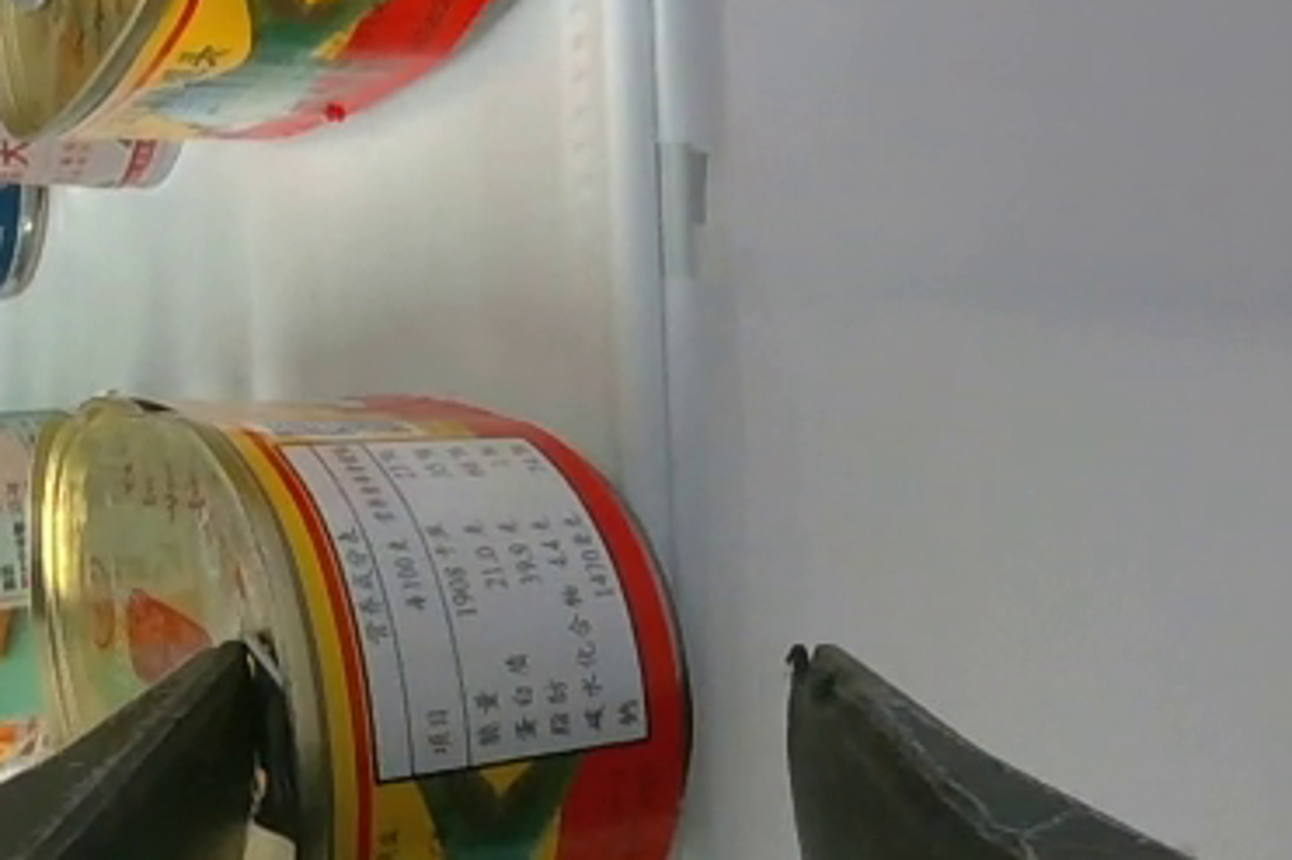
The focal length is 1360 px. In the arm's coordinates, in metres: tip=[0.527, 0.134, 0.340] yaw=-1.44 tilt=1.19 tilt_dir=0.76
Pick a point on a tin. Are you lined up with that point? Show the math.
Tin: pixel (447, 593)
Going straight down, the gripper lands at: (627, 678)
Offset right in the image: about 0.006 m (as if seen from straight overhead; perspective puts the point's pixel left of the landing spot)
Offset up in the image: about 0.012 m
Image right, in the arm's axes = (cos(yaw), sin(yaw)) = (cos(-1.44), sin(-1.44)) = (0.130, -0.991)
Image up, in the arm's axes = (-sin(yaw), cos(yaw)) = (0.991, 0.130)
Move = offset right * image right + offset up * image up = 0.006 * (0.130, -0.991) + 0.012 * (0.991, 0.130) = (0.013, -0.004) m
Goal = tip + move = (0.527, 0.134) + (0.013, -0.004) = (0.540, 0.130) m
Length of the move = sqrt(0.013^2 + (-0.004)^2) = 0.014 m
Lined up (within 0.02 m)? 0.014 < 0.02, so yes
